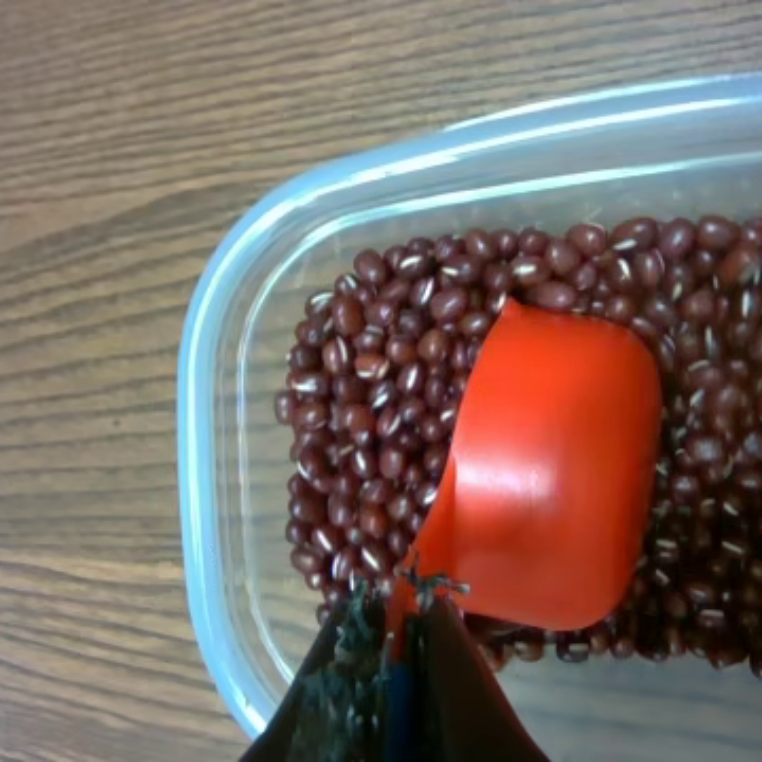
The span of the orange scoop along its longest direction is 2.2 inches.
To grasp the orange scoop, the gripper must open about 1.4 inches.
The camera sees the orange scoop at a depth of 4.4 inches.
